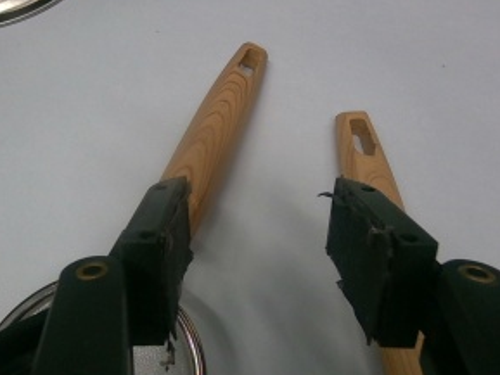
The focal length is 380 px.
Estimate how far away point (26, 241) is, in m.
0.164
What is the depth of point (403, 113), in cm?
19.3
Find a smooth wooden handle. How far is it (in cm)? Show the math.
Location: (199, 161)
Edges: (190, 122), (235, 145)
Size in the image = √((235 - 190)² + (145 - 122)²) = 51 px
Real size ≈ 2.2 cm
Distance from the camera = focal length · real size / size in the image = 380 · 2.2 / 51 = 16.4 cm
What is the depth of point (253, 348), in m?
0.143
